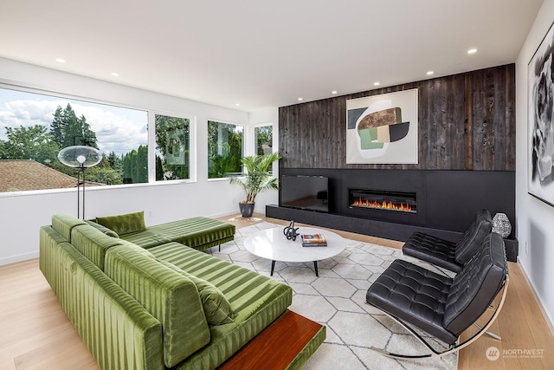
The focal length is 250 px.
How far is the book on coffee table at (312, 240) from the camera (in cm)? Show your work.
Edge pixels: (301, 241), (326, 240)
Real span ~ 30.7 cm
Span in pixels = sqrt((326 - 301)**2 + (241 - 240)**2) = 25 px
Distance from the camera = focal length * real span / span in pixels = 250 * 30.7 / 25 = 307.0 cm
